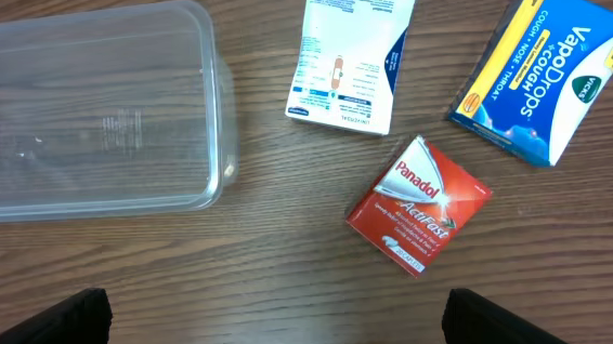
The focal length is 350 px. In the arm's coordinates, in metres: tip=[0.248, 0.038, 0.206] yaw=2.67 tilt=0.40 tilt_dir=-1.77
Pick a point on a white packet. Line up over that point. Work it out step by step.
White packet: at (355, 14)
Going straight down, the gripper lands at: (301, 207)
Error right in the picture ≈ 0.041 m
Error up in the picture ≈ 0.151 m
Picture right, in the arm's axes = (cos(yaw), sin(yaw)) = (cos(2.67), sin(2.67)) = (-0.891, 0.454)
Picture up, in the arm's axes = (-sin(yaw), cos(yaw)) = (-0.454, -0.891)
Move = error right × picture right + error up × picture up = 0.041 × (-0.891, 0.454) + 0.151 × (-0.454, -0.891) = (-0.105, -0.116) m
New position = tip + move = (0.248, 0.038) + (-0.105, -0.116) = (0.143, -0.078) m
Distance to move = √((-0.105)² + (-0.116)²) = 0.156 m
Lined up to begin with (within 0.02 m)? 0.156 ≥ 0.02, so no
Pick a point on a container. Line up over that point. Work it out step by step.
Container: at (98, 87)
Going straight down, the gripper lands at: (301, 207)
Error right in the picture ≈ -0.195 m
Error up in the picture ≈ 0.112 m
Picture right, in the arm's axes = (cos(yaw), sin(yaw)) = (cos(2.67), sin(2.67)) = (-0.891, 0.454)
Picture up, in the arm's axes = (-sin(yaw), cos(yaw)) = (-0.454, -0.891)
Move = error right × picture right + error up × picture up = -0.195 × (-0.891, 0.454) + 0.112 × (-0.454, -0.891) = (0.123, -0.188) m
New position = tip + move = (0.248, 0.038) + (0.123, -0.188) = (0.371, -0.150) m
Distance to move = √(0.123² + (-0.188)²) = 0.225 m
Lined up to begin with (within 0.02 m)? 0.225 ≥ 0.02, so no
